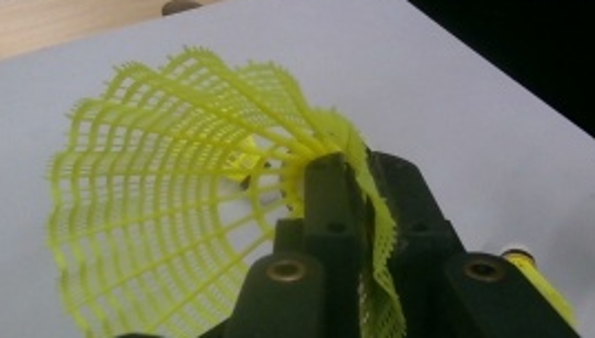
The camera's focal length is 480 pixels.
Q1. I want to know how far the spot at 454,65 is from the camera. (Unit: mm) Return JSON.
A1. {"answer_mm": 525}

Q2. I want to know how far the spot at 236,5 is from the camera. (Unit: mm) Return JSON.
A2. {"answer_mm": 497}

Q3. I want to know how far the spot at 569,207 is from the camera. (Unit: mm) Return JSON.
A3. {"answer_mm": 429}

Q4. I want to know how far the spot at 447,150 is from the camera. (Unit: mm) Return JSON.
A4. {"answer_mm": 438}

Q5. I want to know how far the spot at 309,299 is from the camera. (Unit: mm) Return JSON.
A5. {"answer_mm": 67}

